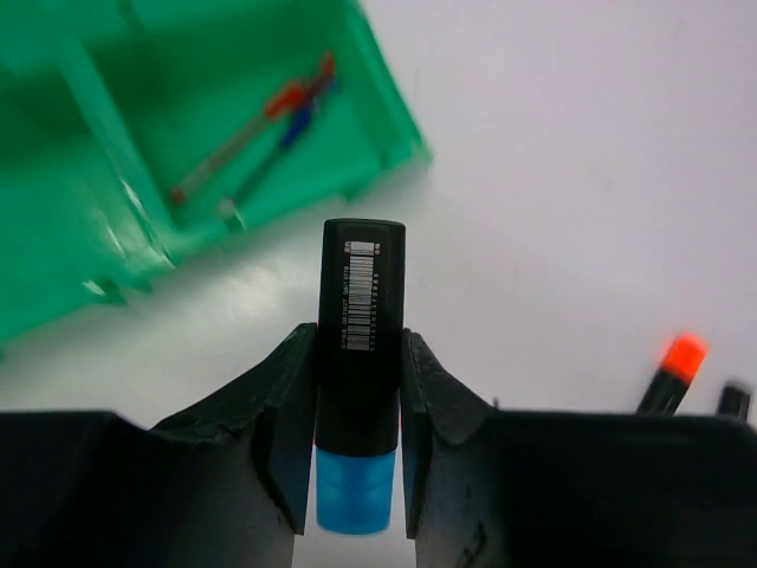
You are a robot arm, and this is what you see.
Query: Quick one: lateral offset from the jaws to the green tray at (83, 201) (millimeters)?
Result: Left by 171 millimeters
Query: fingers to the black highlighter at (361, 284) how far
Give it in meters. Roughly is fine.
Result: 0.02 meters
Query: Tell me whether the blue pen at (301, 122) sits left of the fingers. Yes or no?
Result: Yes
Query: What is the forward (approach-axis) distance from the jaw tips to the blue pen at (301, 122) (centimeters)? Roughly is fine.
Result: 20 centimeters
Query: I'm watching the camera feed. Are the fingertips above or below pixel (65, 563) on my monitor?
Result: Above
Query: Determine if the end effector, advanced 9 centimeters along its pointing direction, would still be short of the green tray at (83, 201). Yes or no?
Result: Yes
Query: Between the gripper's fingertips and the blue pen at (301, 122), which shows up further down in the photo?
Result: The gripper's fingertips
